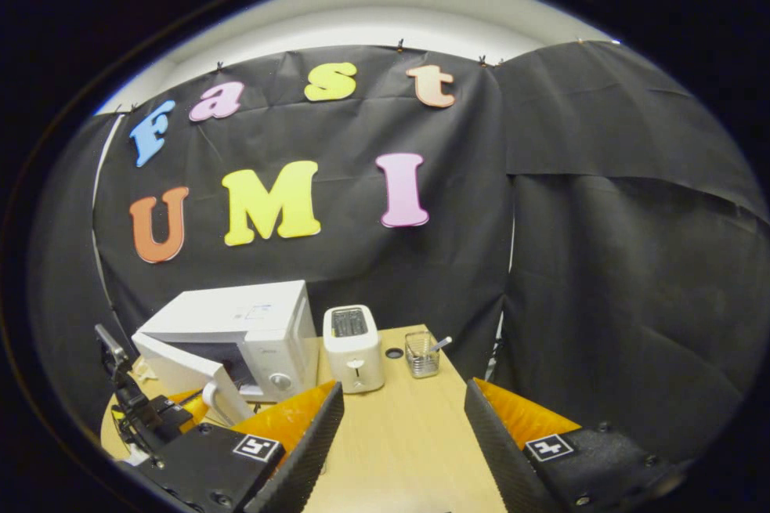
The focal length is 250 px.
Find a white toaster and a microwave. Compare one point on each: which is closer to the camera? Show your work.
White toaster: pixel (354, 349), depth ≈ 50.8 cm
Microwave: pixel (244, 324), depth ≈ 41.9 cm
Depths: 41.9 < 50.8
Closer: microwave
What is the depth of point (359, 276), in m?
0.878
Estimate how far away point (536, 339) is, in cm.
84.8
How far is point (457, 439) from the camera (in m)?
0.405
